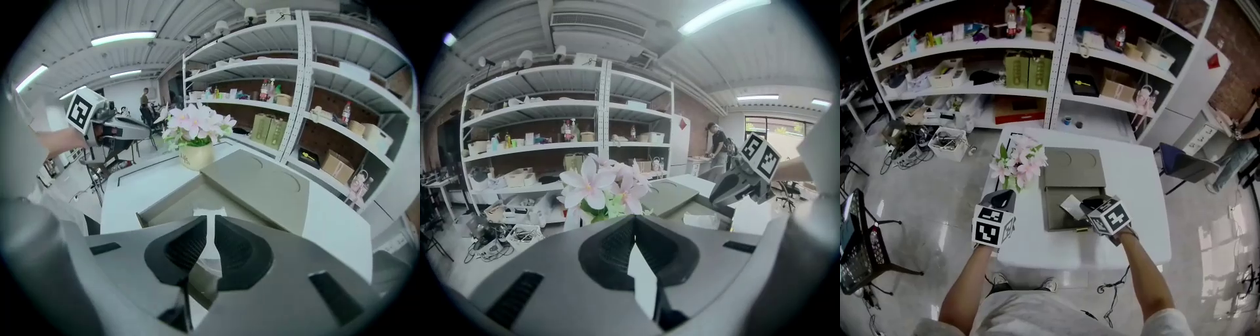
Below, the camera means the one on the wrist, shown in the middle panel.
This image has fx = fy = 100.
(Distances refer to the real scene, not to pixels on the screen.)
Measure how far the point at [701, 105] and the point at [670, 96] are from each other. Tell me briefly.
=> The distance is about 7.5 ft.
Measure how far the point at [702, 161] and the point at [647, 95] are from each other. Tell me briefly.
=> The distance is about 6.3 ft.
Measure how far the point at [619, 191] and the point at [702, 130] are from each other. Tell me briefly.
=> The distance is about 12.3 ft.
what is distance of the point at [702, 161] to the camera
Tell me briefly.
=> Estimated at 6.9 ft.
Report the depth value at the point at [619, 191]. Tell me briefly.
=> The depth is 0.5 ft.
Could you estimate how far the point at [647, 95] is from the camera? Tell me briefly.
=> Close to 4.8 ft.
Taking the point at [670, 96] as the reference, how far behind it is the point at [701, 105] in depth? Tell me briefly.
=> Approximately 4.2 ft.
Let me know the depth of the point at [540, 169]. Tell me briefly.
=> Depth: 4.1 ft.
